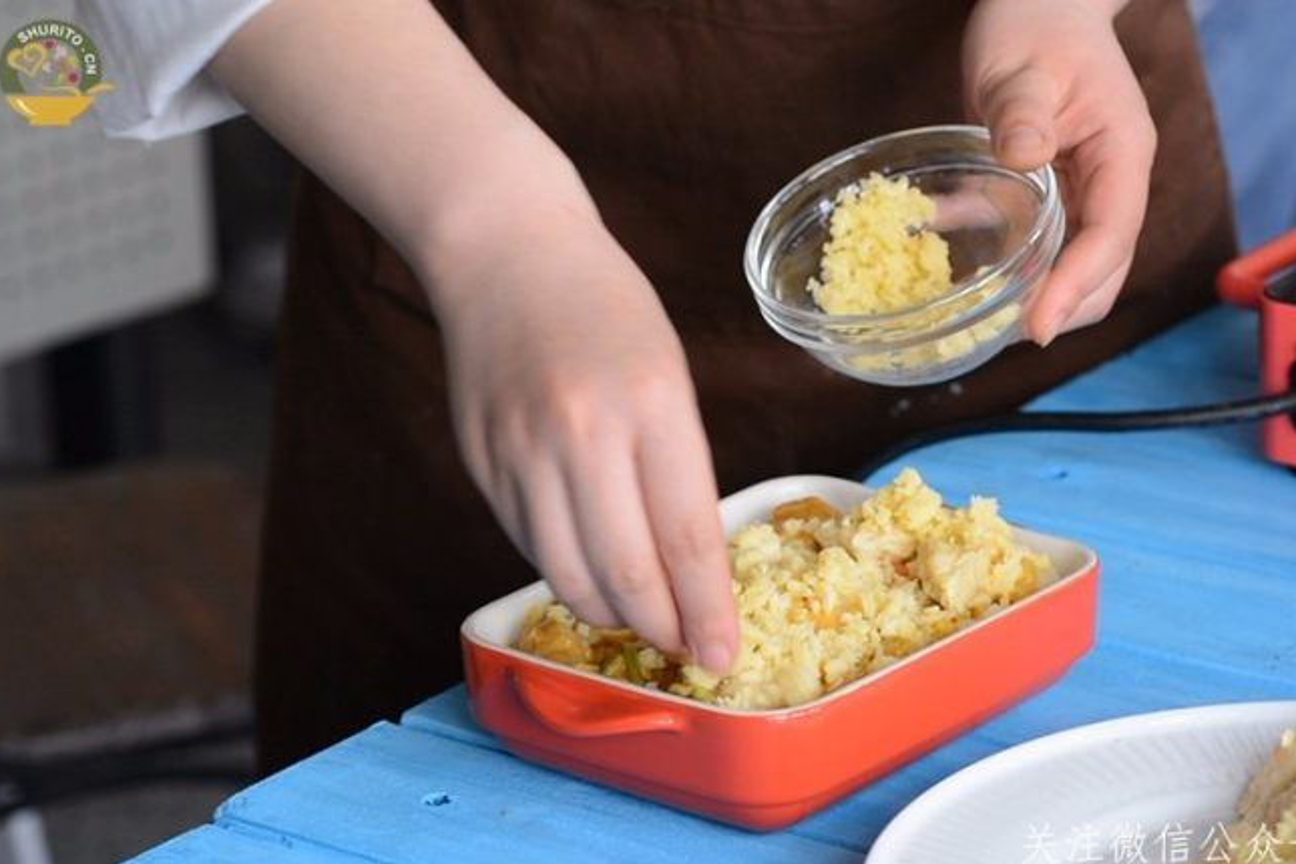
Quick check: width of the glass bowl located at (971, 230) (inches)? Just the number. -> 4.1
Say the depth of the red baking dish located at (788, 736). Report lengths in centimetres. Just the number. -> 94.6
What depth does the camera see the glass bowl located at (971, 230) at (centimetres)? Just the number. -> 113.9
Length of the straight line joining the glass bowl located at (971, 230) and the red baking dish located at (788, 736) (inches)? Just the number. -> 10.0
